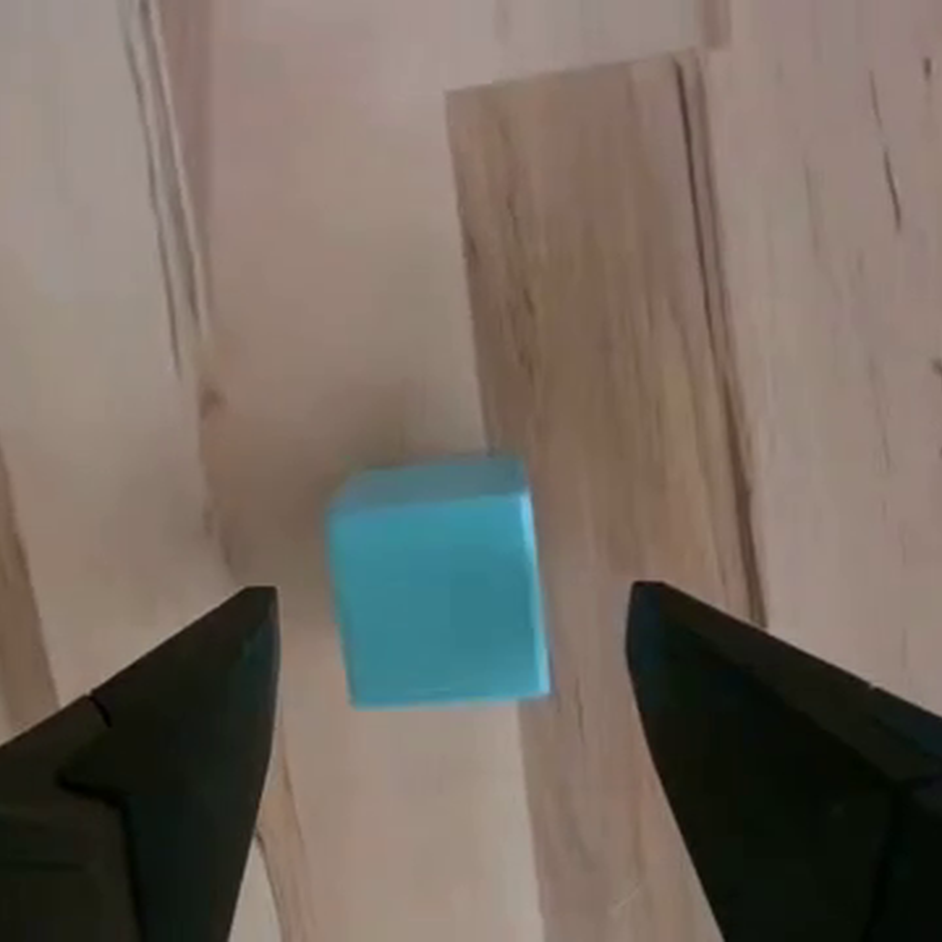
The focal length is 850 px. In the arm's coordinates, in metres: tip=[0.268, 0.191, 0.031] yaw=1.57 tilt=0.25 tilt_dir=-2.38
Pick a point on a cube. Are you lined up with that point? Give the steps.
Cube: pixel (440, 582)
Where the gripper would land: (473, 593)
Offset right in the image ≈ -0.005 m
Offset up in the image ≈ 0.002 m
Image right, in the arm's axes = (cos(yaw), sin(yaw)) = (cos(1.57), sin(1.57)) = (0.001, 1.000)
Image up, in the arm's axes = (-sin(yaw), cos(yaw)) = (-1.000, 0.001)
Move = offset right * image right + offset up * image up = -0.005 * (0.001, 1.000) + 0.002 * (-1.000, 0.001) = (-0.002, -0.005) m
Goal = tip + move = (0.268, 0.191) + (-0.002, -0.005) = (0.266, 0.186) m
Length of the move = sqrt((-0.002)^2 + (-0.005)^2) = 0.005 m
Lined up (within 0.02 m)? 0.005 < 0.02, so yes
